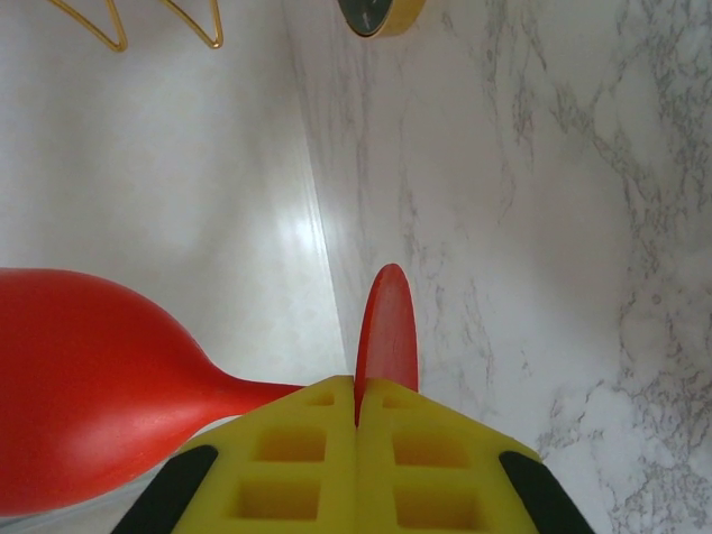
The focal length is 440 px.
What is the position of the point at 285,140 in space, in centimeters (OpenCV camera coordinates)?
(-10.3, -18.6, 64.6)

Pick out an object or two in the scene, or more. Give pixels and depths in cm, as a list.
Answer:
- bowl [88,392]: 11.8 cm

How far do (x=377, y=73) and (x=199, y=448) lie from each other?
0.34 metres

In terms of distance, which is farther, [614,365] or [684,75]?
[614,365]

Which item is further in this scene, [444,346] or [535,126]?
[444,346]

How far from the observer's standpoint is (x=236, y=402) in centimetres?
12.5

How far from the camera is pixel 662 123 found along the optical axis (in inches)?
5.63

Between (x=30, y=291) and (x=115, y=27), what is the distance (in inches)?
21.93

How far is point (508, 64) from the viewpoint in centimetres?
20.5

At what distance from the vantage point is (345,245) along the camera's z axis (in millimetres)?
583

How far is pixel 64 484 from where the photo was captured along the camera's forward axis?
11.9 centimetres

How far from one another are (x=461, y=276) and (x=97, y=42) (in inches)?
21.38

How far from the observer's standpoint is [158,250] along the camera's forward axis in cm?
62.9

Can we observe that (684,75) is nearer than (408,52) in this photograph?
Yes

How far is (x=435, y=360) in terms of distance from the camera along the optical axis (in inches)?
14.96

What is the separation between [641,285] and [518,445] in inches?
5.20

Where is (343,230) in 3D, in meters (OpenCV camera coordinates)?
(-0.017, -0.048, 0.578)

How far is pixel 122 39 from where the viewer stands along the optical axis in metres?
0.55
